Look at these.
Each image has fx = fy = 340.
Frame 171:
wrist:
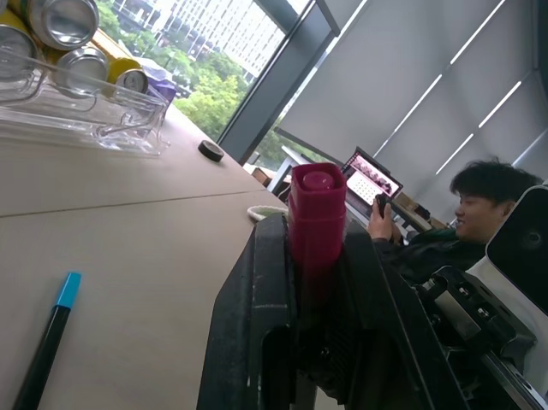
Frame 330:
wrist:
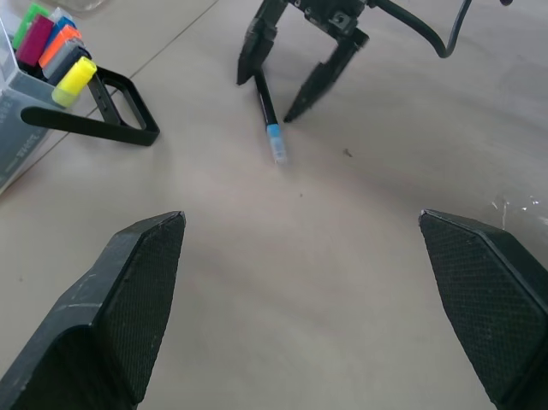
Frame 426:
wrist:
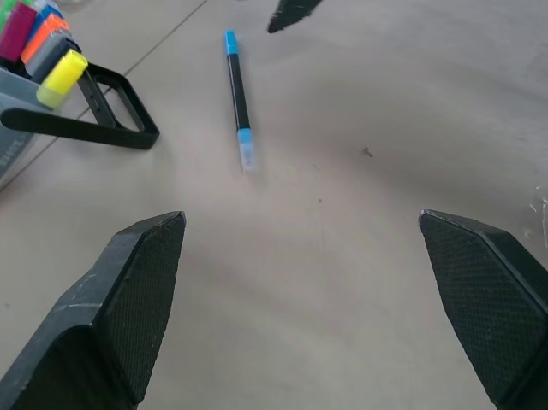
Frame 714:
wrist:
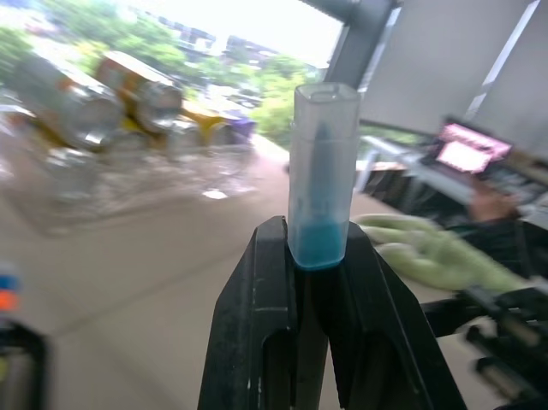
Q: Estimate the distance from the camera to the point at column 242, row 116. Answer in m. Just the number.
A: 0.653
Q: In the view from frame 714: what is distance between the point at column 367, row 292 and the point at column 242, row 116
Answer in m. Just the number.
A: 0.624
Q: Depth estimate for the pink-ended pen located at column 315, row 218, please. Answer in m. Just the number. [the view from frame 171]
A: 0.064
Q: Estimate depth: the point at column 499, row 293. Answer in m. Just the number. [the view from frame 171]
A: 0.144
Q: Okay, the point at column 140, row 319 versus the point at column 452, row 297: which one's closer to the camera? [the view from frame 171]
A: point at column 452, row 297
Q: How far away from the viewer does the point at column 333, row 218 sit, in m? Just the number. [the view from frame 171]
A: 0.064
